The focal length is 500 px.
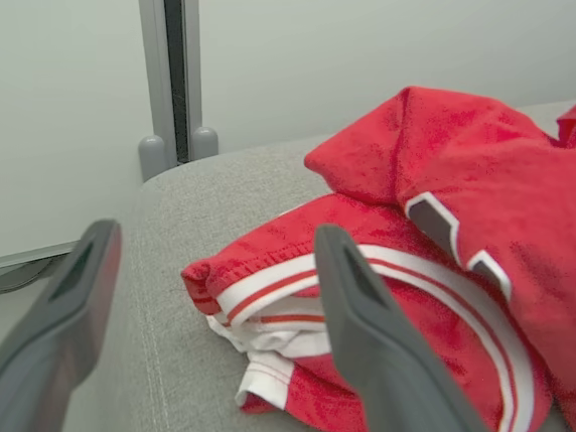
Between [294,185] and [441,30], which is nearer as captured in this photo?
[294,185]

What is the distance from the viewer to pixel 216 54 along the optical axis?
2.152ft

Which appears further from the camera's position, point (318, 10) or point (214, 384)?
point (318, 10)

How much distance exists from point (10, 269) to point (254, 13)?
56.5 centimetres

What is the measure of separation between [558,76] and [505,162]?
874 millimetres

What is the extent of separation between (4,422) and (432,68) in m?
0.84

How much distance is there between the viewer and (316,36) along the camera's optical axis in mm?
698

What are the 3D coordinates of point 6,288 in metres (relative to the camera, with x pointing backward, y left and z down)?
(-0.742, 0.455, 0.118)

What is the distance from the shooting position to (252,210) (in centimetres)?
36.5

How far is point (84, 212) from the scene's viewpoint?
710 mm

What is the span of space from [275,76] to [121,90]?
0.22m

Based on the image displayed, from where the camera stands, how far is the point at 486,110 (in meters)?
0.22

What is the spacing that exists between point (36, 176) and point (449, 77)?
0.66m

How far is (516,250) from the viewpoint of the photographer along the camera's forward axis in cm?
17.0

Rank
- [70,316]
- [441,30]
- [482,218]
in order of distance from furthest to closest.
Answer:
[441,30] > [482,218] > [70,316]

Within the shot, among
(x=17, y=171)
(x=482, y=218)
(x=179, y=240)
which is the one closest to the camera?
(x=482, y=218)

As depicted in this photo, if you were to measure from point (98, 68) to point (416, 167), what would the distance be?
51.2 cm

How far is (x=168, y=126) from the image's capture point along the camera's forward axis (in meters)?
0.69

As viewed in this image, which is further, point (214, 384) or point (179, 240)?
point (179, 240)

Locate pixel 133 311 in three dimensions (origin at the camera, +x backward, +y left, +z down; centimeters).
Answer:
(-32.3, 10.5, 6.5)

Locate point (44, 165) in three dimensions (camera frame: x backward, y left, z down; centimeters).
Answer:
(-64.2, 33.6, -7.0)

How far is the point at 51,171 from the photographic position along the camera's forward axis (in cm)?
65.1

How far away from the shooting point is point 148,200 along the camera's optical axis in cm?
40.7
